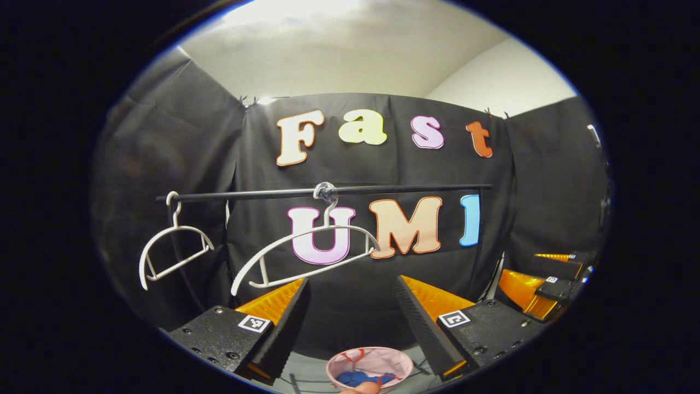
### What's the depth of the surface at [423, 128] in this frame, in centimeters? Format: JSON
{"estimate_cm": 81.9}

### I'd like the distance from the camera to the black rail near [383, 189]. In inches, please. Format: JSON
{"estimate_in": 13.4}

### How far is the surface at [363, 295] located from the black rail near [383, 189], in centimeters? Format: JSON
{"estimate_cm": 63.3}

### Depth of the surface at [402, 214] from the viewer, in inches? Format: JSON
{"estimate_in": 29.5}

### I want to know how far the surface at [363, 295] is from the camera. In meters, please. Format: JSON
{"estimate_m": 0.694}

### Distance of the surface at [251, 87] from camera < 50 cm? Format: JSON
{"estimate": false}

